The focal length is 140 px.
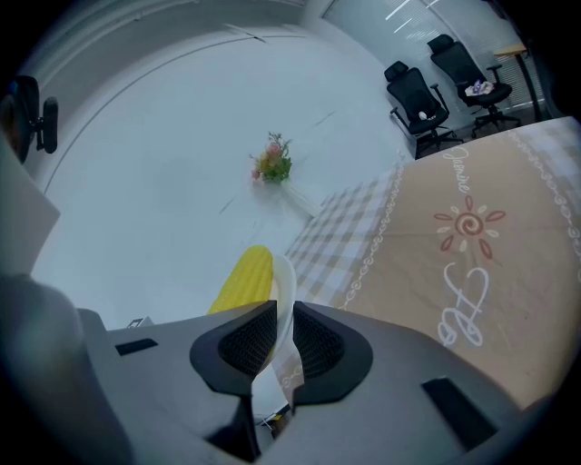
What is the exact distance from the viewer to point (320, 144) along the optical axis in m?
0.685

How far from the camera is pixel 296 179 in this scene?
620 millimetres

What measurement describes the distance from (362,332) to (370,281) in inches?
6.67

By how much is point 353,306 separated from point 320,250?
0.207m

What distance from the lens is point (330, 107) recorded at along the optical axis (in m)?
0.745

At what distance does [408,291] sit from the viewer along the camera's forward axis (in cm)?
13.6

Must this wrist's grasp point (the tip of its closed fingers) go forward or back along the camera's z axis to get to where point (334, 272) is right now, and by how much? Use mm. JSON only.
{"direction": "forward", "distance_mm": 173}

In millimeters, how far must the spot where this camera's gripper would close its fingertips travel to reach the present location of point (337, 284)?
180

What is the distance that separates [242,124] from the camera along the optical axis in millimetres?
532

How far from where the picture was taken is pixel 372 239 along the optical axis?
0.253 meters

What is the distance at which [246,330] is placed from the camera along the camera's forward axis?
0.066 meters

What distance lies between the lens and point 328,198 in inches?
25.11

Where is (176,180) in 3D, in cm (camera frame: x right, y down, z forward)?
(-44.1, -20.5, 43.4)

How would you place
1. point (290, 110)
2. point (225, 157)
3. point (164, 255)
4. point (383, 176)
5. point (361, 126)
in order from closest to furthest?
point (383, 176) → point (164, 255) → point (225, 157) → point (290, 110) → point (361, 126)

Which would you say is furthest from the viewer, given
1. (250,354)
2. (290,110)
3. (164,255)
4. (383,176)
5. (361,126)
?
(361,126)

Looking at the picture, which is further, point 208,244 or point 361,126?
point 361,126

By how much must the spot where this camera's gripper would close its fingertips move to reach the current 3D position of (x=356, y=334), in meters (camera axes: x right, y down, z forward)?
(0.042, -0.001, -0.050)

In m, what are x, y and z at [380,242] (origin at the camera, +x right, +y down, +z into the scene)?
(0.174, 0.020, 0.230)

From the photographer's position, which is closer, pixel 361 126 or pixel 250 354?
pixel 250 354

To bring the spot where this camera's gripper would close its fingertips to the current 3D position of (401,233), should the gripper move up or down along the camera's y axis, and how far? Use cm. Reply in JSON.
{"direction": "up", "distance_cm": 5.0}

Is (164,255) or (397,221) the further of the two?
(164,255)

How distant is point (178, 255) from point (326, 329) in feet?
1.875

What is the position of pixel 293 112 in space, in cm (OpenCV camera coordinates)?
(3.0, -68.3, 63.3)

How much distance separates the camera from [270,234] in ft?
1.859

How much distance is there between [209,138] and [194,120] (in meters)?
0.139

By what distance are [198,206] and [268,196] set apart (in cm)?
28.4

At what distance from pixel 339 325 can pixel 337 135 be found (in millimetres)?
986
